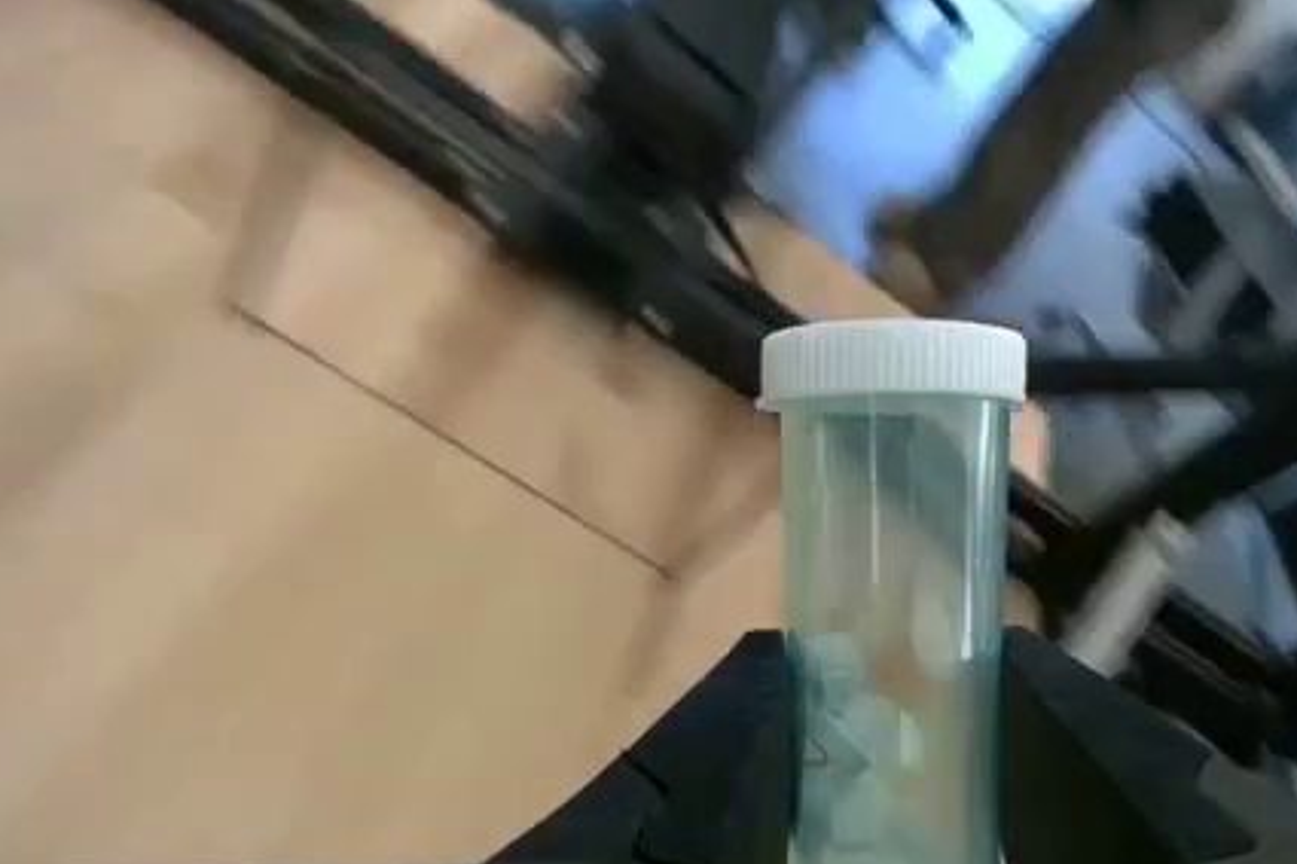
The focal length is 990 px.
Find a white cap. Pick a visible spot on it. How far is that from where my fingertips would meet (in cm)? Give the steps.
Where the fingertips would meet: pixel (879, 680), depth ~ 11.0 cm
White cap: pixel (883, 355), depth ~ 9.2 cm
Forward = object depth - fingertip depth = 9.2 - 11.0 = -1.8 cm
Right of the fingertips ~ -0.1 cm
Down from the fingertips ~ -3.3 cm
Straight-line distance = sqrt(forward**2 + right**2 + down**2) = sqrt((-1.8)**2 + (-0.1)**2 + (-3.3)**2) = 3.8 cm
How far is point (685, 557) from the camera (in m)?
0.504
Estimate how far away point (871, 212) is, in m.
2.435
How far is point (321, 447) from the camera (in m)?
0.372
